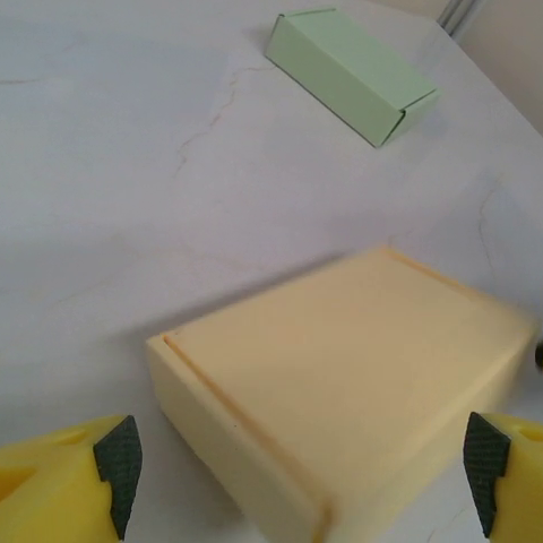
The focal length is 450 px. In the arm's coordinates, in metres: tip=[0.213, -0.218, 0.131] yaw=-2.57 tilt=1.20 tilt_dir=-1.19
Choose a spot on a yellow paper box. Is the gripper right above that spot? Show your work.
Yellow paper box: pixel (352, 375)
Going straight down, the gripper lands at: (177, 536)
Offset right in the picture ≈ 0.041 m
Offset up in the picture ≈ 0.044 m
Picture right, in the arm's axes = (cos(yaw), sin(yaw)) = (cos(-2.57), sin(-2.57)) = (-0.841, -0.541)
Picture up, in the arm's axes = (-sin(yaw), cos(yaw)) = (0.541, -0.841)
Move = offset right × picture right + offset up × picture up = 0.041 × (-0.841, -0.541) + 0.044 × (0.541, -0.841) = (-0.011, -0.059) m
Target = tip + move = (0.213, -0.218) + (-0.011, -0.059) = (0.202, -0.277) m
Distance to move = √((-0.011)² + (-0.059)²) = 0.060 m
Lined up (within 0.02 m)? 0.060 ≥ 0.02, so no
